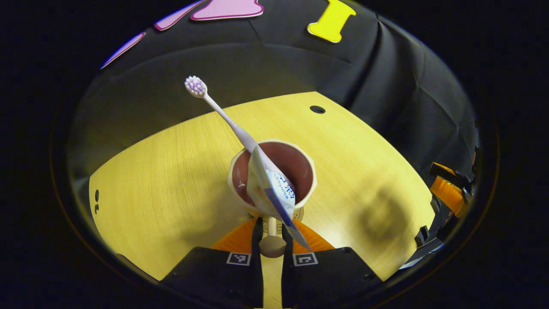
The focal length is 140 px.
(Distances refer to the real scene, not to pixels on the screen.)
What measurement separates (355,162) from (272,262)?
280 mm

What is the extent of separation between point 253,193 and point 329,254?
0.236 feet

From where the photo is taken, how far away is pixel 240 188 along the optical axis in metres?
0.11

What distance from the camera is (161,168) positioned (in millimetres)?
223

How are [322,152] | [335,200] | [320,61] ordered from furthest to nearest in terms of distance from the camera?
[320,61] → [322,152] → [335,200]

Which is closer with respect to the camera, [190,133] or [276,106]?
[190,133]

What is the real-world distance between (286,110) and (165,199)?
0.39 metres

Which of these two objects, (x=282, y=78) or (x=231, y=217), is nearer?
(x=231, y=217)

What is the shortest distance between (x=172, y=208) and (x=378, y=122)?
951 mm

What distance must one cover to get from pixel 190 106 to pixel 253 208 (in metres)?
0.34

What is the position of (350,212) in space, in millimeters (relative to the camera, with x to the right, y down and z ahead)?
(137, 109, 204)

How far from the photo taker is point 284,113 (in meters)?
0.37

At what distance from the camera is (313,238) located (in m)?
0.09

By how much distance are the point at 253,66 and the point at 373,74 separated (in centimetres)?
56.3

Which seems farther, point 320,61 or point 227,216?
point 320,61

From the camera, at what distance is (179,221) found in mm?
167

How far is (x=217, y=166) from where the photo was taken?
243 mm

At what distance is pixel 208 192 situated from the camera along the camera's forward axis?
0.21 meters

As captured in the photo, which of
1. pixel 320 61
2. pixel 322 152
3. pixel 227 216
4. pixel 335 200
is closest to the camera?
pixel 227 216

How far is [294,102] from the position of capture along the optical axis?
41.2 cm

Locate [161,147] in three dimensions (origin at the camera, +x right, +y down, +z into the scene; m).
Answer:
(-0.279, -0.034, 0.256)

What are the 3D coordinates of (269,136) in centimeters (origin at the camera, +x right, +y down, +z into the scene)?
(-1.0, -5.8, 30.3)

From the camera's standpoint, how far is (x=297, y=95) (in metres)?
0.45
